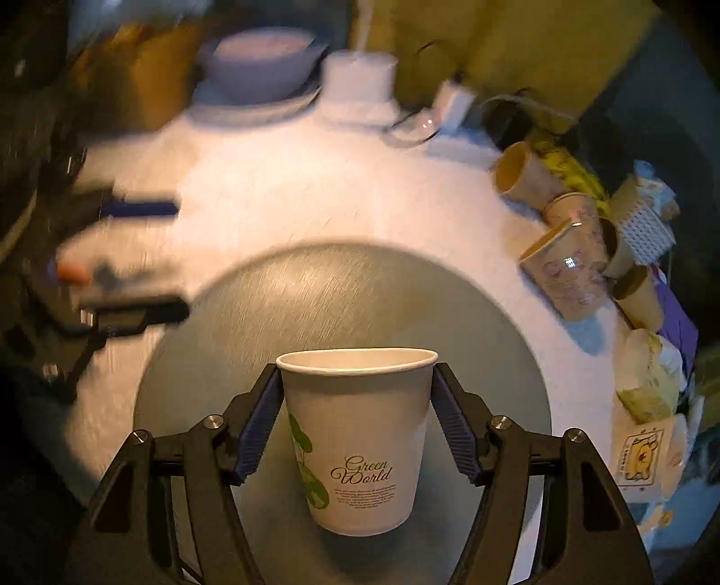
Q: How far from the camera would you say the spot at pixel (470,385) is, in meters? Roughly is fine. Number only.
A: 0.18
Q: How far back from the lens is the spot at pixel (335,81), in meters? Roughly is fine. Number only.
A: 0.27
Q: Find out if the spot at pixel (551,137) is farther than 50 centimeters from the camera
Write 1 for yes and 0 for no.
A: 0
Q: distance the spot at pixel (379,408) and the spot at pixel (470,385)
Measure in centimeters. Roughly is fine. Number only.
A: 13
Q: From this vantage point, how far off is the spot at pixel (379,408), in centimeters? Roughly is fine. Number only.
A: 8
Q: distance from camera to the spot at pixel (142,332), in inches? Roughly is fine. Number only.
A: 3
